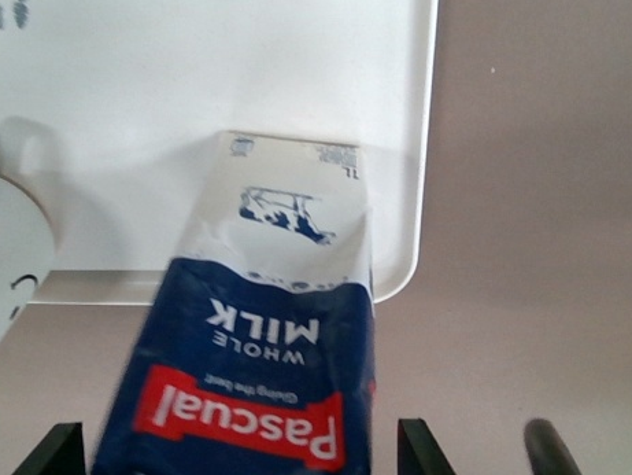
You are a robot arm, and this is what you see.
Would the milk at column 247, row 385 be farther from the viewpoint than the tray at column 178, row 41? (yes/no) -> No
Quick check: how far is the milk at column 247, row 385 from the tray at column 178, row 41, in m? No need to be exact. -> 0.18 m
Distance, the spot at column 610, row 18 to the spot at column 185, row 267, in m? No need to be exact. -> 0.21 m
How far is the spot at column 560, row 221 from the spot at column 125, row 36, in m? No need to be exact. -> 0.25 m
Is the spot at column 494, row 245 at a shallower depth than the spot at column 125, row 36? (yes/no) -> No
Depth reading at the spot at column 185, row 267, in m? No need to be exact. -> 0.18 m
